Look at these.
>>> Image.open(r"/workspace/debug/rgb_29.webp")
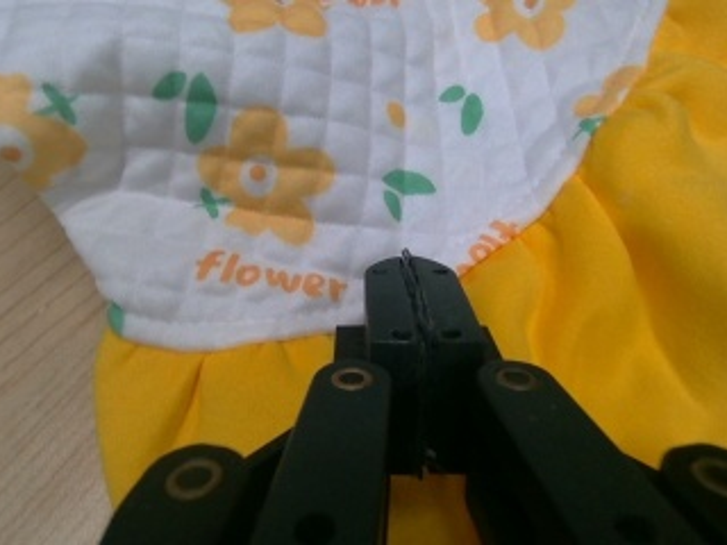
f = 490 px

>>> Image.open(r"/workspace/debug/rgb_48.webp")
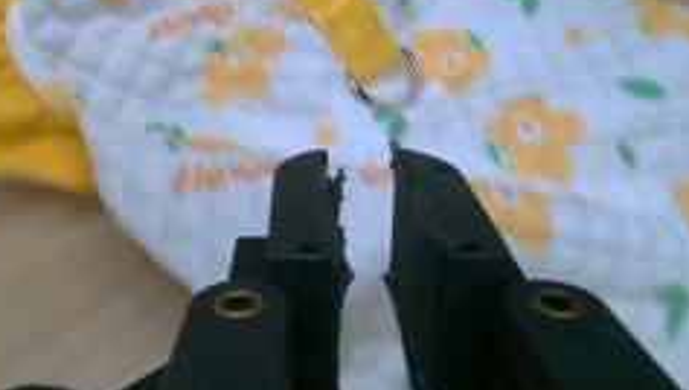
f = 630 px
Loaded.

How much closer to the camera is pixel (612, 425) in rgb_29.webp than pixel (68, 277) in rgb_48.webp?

71 mm

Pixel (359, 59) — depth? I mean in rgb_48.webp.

Roughly 204 mm

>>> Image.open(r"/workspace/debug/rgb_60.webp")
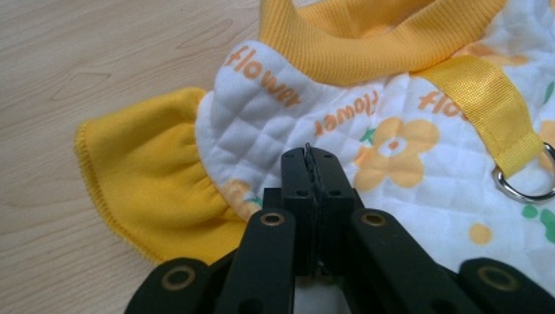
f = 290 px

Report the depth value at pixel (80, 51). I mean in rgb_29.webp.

Roughly 102 mm

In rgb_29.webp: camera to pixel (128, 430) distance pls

Roughly 98 mm

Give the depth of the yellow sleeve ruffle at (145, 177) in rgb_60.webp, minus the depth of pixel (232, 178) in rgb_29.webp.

-23 mm

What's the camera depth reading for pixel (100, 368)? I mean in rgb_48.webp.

Roughly 161 mm

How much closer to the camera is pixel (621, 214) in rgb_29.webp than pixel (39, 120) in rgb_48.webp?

58 mm

